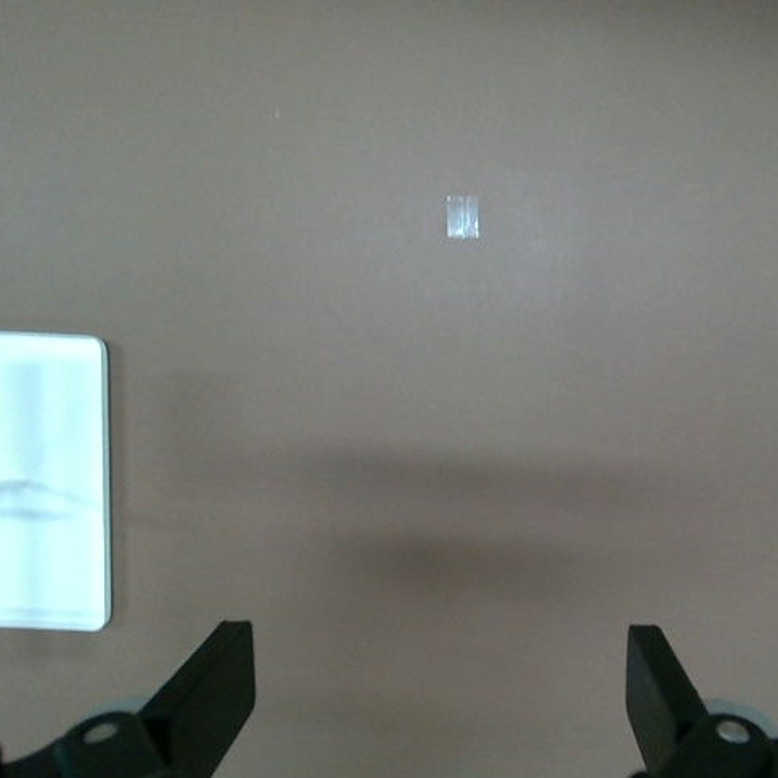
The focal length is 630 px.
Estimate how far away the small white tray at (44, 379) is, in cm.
51.4
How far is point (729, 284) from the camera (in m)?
0.489
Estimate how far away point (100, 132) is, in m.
0.482
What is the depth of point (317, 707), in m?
0.529
